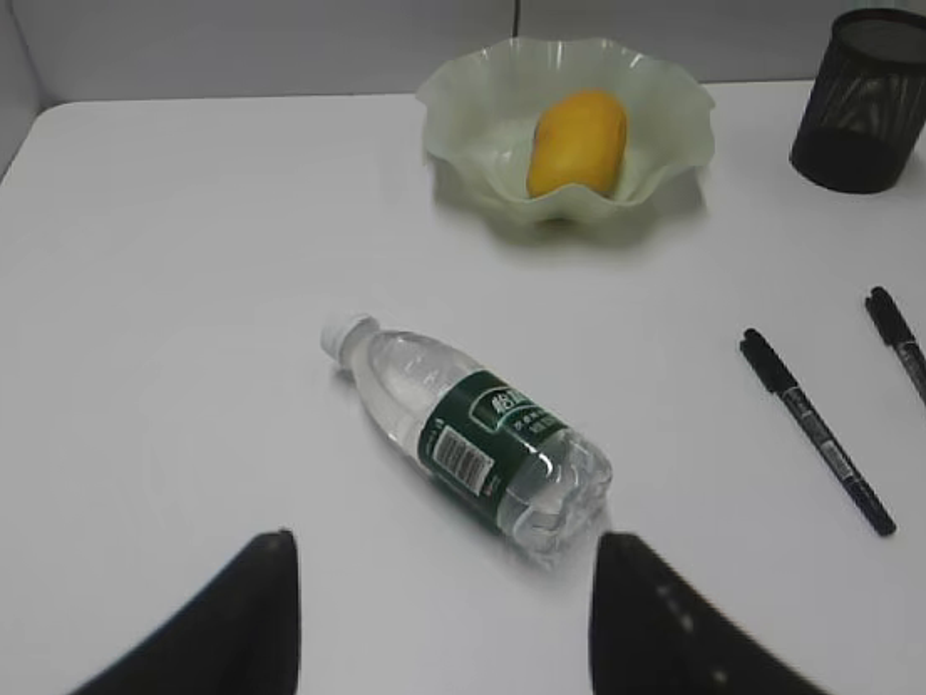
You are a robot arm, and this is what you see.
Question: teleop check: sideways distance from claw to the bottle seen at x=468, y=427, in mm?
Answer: It comes to 16 millimeters right.

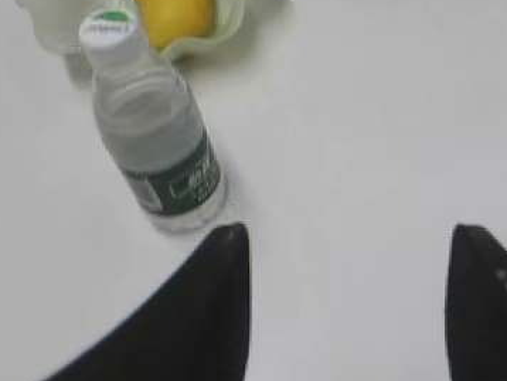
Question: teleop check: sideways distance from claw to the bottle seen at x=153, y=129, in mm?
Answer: It comes to 104 millimeters left.

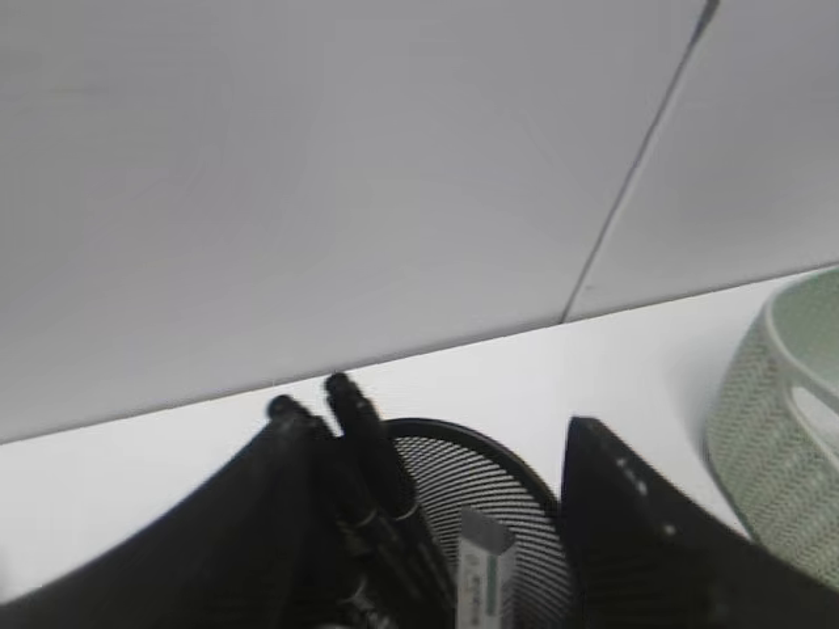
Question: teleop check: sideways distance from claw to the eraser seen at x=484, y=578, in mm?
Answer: It comes to 14 millimeters right.

